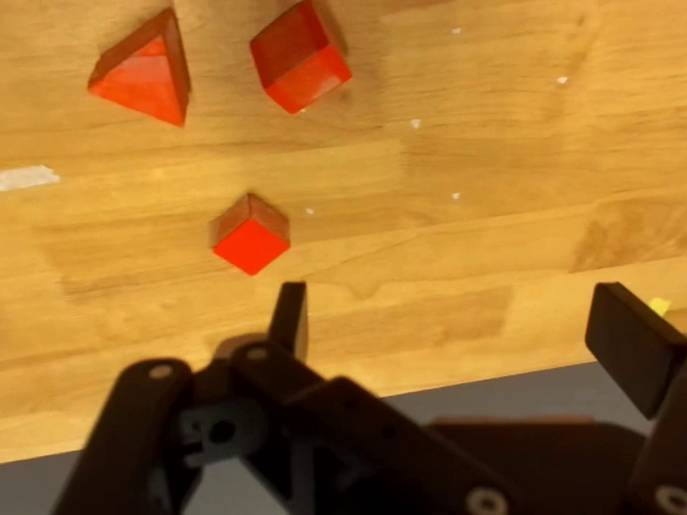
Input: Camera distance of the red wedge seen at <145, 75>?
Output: It's about 24.3 centimetres away.
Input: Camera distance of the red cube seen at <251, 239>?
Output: It's about 34.1 centimetres away.
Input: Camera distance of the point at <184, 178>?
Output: It's about 33.7 centimetres away.
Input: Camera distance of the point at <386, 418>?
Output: It's about 8.7 centimetres away.
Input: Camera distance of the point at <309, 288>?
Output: It's about 41.7 centimetres away.
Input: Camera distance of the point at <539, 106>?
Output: It's about 33.8 centimetres away.
